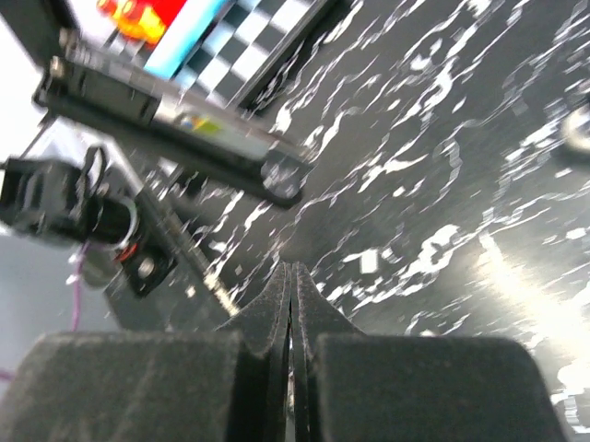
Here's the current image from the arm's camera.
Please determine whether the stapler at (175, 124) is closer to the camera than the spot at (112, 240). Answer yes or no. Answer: yes
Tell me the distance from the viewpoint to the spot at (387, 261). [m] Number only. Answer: 0.322
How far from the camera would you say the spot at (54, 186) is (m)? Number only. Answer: 0.353
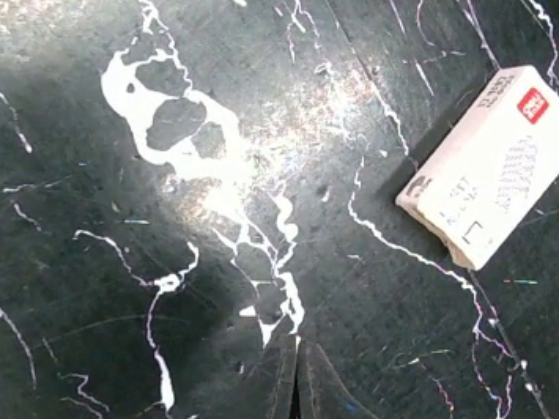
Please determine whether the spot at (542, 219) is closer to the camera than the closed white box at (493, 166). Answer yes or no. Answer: no
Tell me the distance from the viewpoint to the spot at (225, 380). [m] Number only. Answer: 0.183
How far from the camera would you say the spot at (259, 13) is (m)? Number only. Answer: 0.166
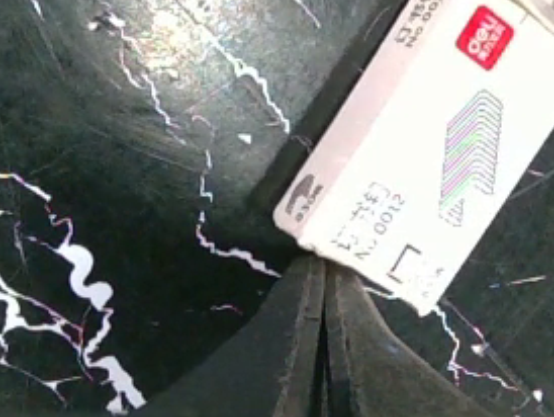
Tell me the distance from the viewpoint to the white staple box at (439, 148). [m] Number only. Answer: 0.131
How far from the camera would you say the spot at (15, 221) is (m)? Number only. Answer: 0.128
